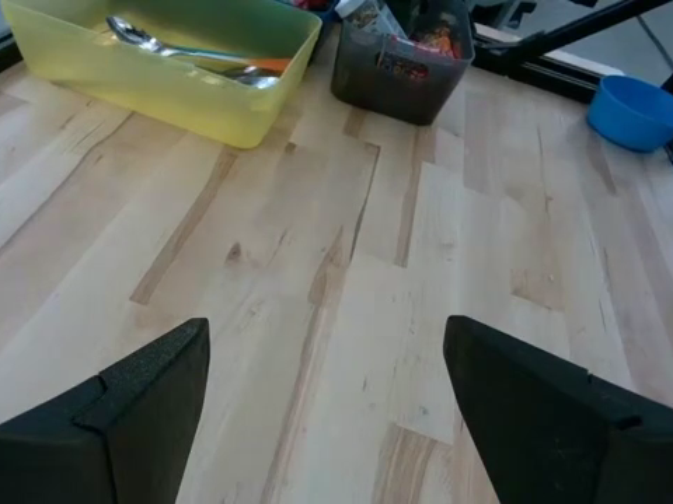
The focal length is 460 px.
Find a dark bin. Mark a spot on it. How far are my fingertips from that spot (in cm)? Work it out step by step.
Where the fingertips would meet: at (330, 335), depth ≈ 11.0 cm
Dark bin: at (398, 77), depth ≈ 46.8 cm
Ahead = object depth - fingertip depth = 46.8 - 11.0 = 35.8 cm
Right of the fingertips ≈ 10.4 cm
Down from the fingertips ≈ -20.4 cm
Straight-line distance = √(ahead² + right² + down²) = √(35.8² + 10.4² + (-20.4)²) = 42.5 cm
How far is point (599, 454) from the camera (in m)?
0.061
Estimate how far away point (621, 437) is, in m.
0.057
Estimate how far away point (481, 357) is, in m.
0.090
